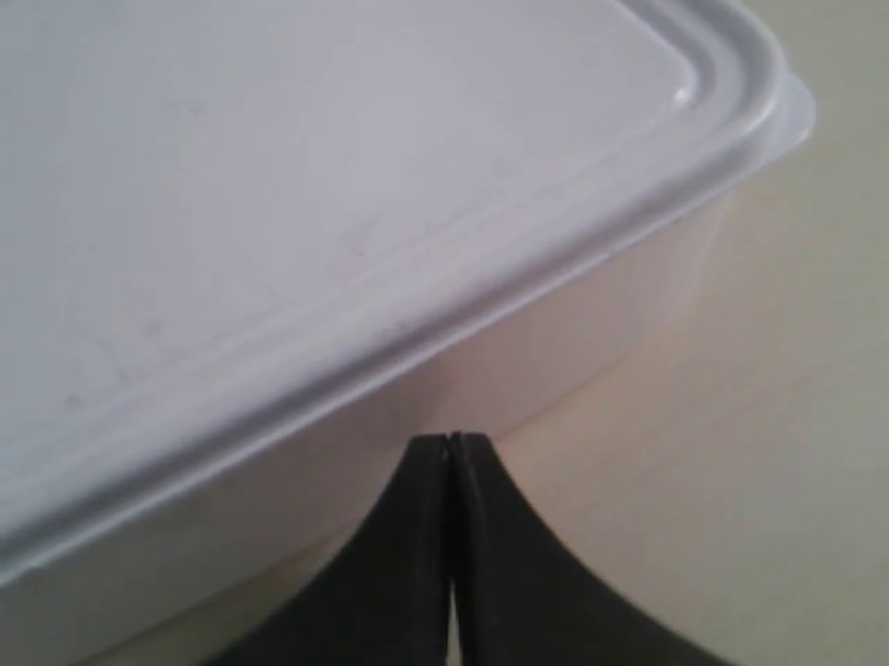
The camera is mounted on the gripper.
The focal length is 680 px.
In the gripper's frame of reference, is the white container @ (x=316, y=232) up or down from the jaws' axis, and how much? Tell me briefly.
Should be 0.044 m up.

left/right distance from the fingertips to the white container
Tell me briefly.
Just about 0.022 m to the left.

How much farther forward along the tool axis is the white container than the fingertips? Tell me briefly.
Close to 0.006 m.

